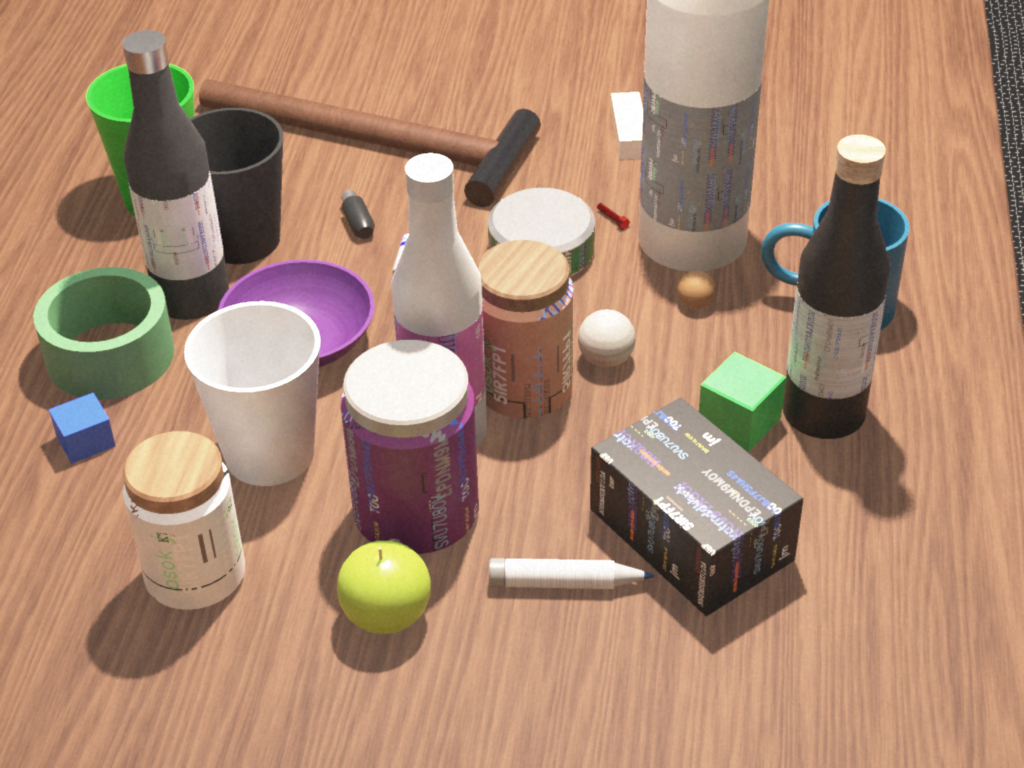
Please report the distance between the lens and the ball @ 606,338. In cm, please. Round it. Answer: about 128 cm
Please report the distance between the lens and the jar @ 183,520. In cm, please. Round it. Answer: about 109 cm
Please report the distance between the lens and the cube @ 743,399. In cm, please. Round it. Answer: about 122 cm
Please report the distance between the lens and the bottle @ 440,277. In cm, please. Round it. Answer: about 114 cm
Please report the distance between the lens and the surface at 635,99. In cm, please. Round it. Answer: about 153 cm
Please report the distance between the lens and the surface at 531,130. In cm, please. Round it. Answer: about 150 cm
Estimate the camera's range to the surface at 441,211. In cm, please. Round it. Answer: about 112 cm
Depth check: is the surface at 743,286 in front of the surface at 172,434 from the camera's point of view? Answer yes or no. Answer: no
